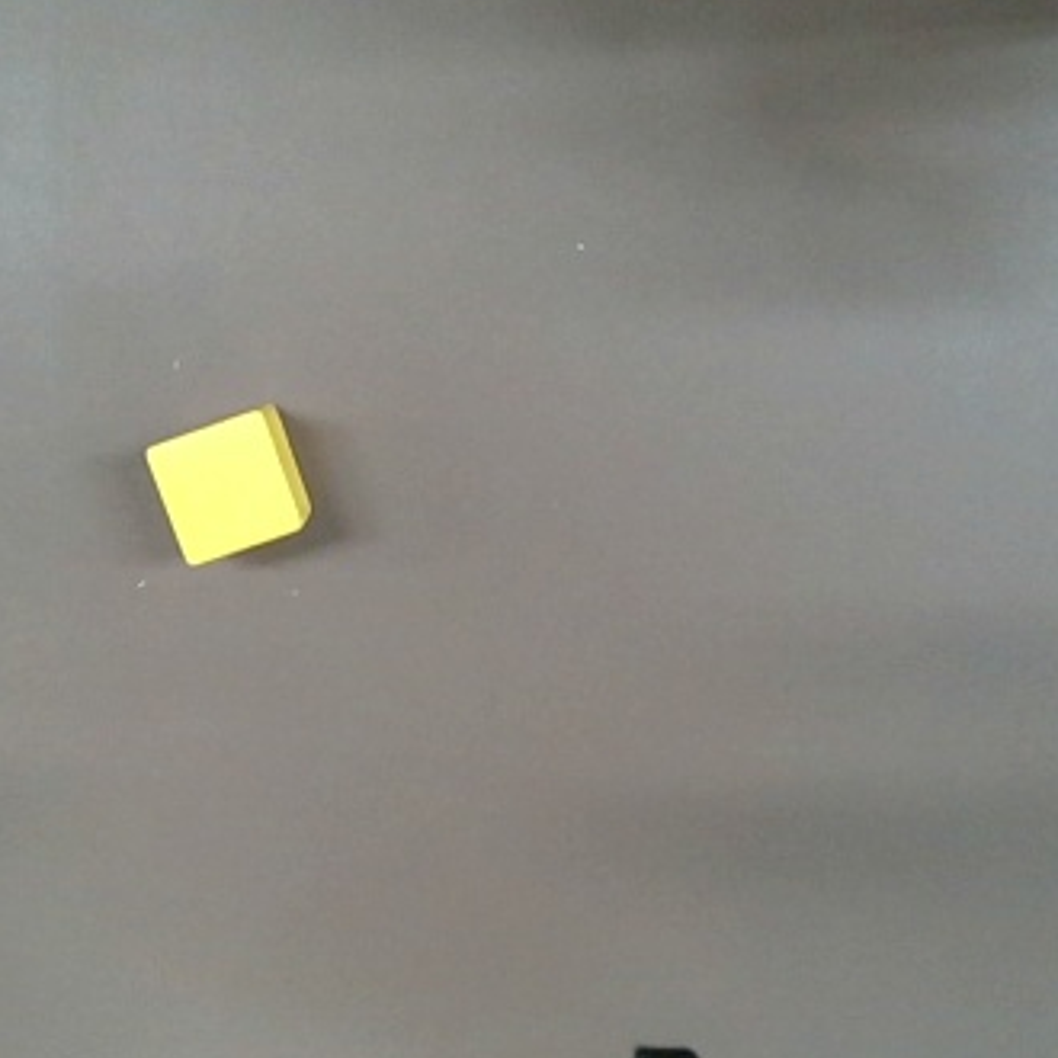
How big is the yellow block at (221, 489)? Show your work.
Real size ≈ 5.3 cm
Edges: (167, 508), (297, 463)
Apparent size = √((297 - 167)² + (508 - 463)²) = 138 px
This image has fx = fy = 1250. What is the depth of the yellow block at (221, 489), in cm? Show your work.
Distance from the camera = focal length × real size / apparent size = 1250 × 5.3 / 138 = 48.0 cm
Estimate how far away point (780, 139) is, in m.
0.482
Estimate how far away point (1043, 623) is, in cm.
51.9
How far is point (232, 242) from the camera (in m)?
0.503
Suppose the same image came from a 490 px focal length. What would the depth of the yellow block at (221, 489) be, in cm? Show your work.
Distance from the camera = focal length × real size / apparent size = 490 × 5.3 / 138 = 18.8 cm
